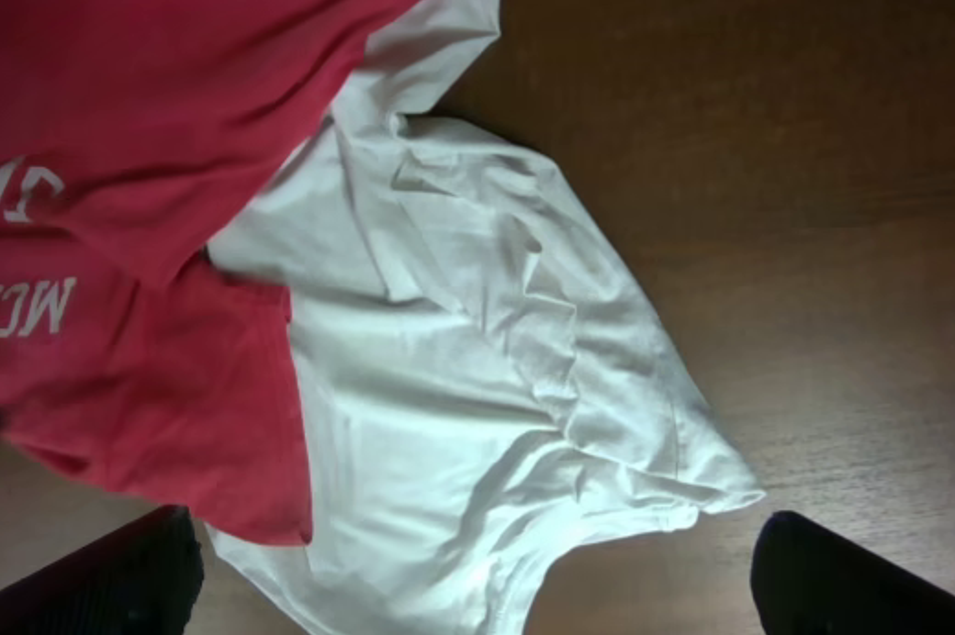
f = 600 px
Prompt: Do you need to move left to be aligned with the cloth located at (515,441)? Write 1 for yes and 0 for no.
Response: 0

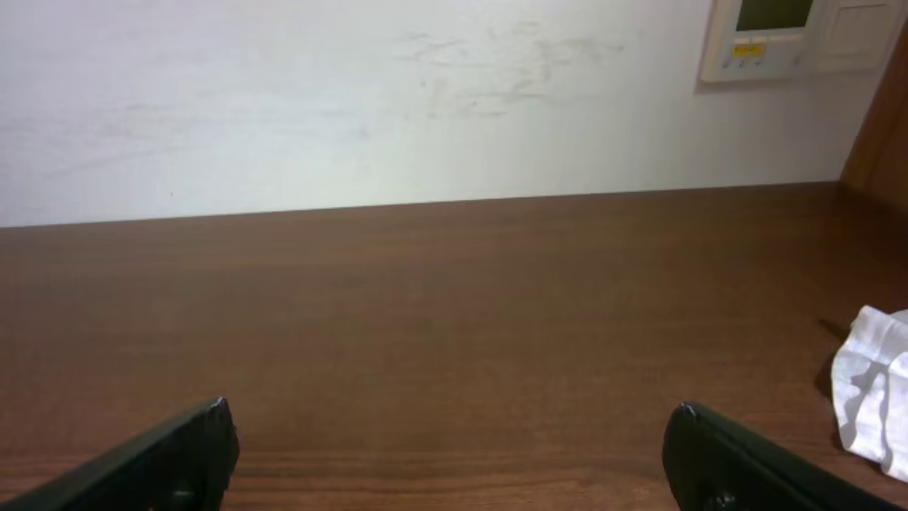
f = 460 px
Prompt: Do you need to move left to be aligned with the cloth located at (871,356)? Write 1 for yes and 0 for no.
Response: 0

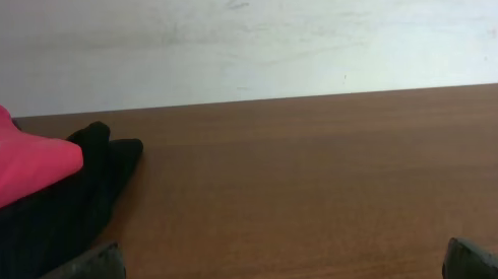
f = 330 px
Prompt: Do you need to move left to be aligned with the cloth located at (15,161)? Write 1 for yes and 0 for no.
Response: 1

